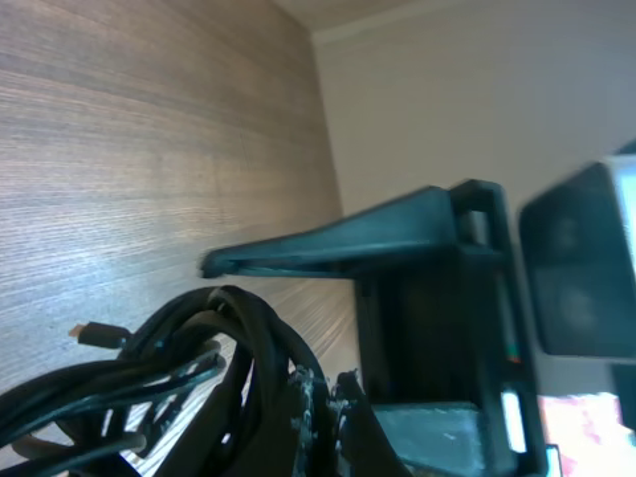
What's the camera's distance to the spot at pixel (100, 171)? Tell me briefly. Depth: 38.0 centimeters.
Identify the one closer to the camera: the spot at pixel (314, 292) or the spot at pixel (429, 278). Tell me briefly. The spot at pixel (429, 278), I think.
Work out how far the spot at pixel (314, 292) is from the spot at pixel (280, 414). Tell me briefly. 70.5 centimeters
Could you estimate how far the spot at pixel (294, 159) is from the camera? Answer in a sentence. The depth is 77.5 centimeters.
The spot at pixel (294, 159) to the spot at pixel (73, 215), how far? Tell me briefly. Around 46.9 centimeters.
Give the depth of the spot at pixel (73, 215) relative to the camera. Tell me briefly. About 35.0 centimeters.
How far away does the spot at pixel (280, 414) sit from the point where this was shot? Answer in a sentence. Its depth is about 7.1 centimeters.
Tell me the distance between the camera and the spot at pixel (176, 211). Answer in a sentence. It's roughly 46.7 centimeters from the lens.
